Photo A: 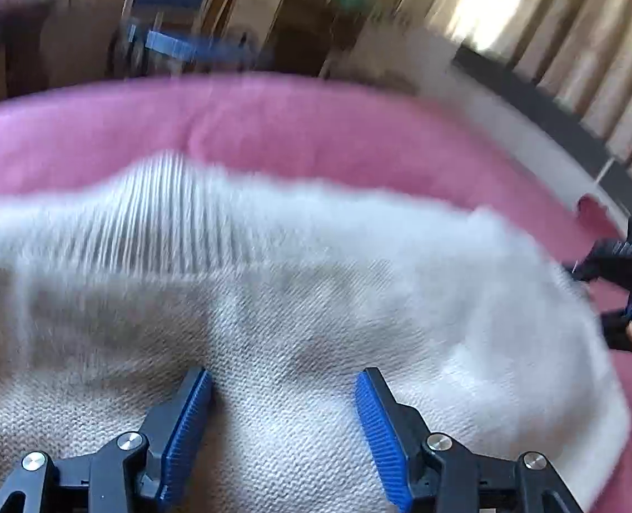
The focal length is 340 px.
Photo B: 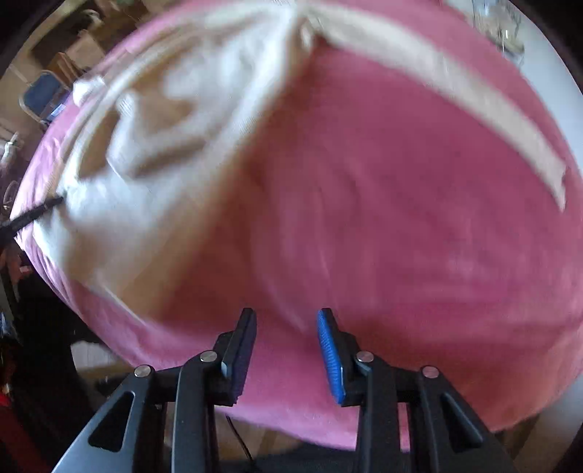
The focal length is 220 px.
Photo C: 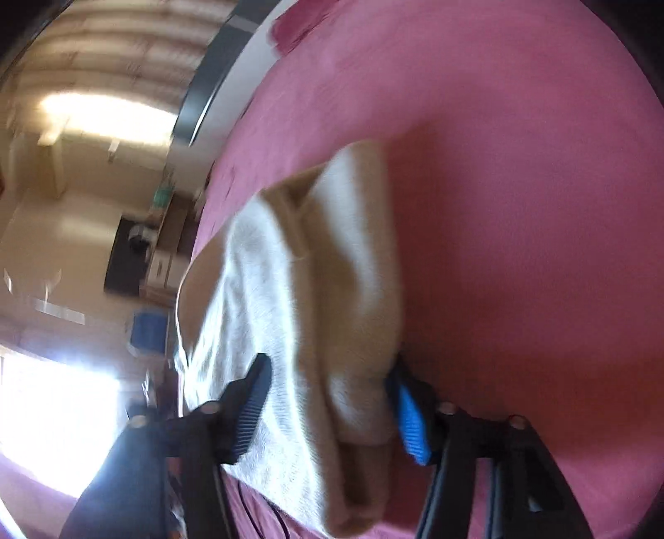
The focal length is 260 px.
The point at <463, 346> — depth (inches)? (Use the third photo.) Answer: 3.9 inches
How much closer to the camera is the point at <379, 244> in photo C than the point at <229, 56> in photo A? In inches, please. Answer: 25.5 inches
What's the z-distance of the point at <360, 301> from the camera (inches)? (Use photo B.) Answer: 5.3 inches
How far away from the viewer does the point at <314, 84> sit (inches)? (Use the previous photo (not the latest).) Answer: 6.2 inches
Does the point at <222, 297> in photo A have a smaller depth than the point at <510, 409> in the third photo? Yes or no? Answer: No
